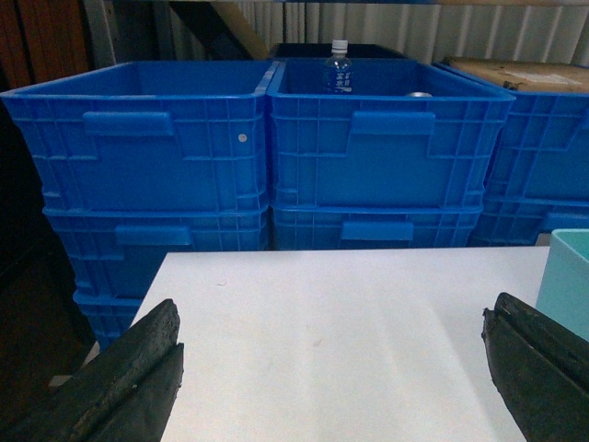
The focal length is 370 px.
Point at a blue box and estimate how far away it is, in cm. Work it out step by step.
Pixel: (144, 135)
Edge pixels: (24, 136), (264, 136)
Apparent size = 264 - 24 = 240 px
True size ≈ 30.1 cm
Depth = focal length * true size / apparent size = 370 * 30.1 / 240 = 46.4 cm
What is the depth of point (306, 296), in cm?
45.4
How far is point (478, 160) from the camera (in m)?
0.511
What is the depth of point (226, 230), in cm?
53.0
